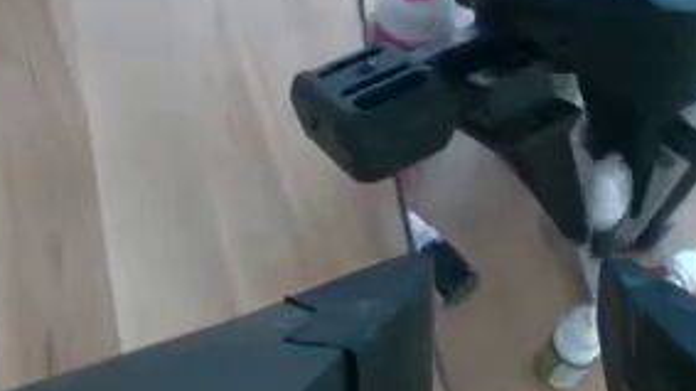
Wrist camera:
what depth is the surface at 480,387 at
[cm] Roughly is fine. The depth is 31 cm.
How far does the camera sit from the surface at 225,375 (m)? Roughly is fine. Maybe 0.06 m.
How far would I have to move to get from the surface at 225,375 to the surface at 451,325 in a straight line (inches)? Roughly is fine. Around 10 in, point to point.
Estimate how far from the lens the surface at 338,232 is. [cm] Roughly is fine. Estimated at 34 cm.
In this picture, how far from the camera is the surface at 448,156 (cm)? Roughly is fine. 37 cm, roughly.
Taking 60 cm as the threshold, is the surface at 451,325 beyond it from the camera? no
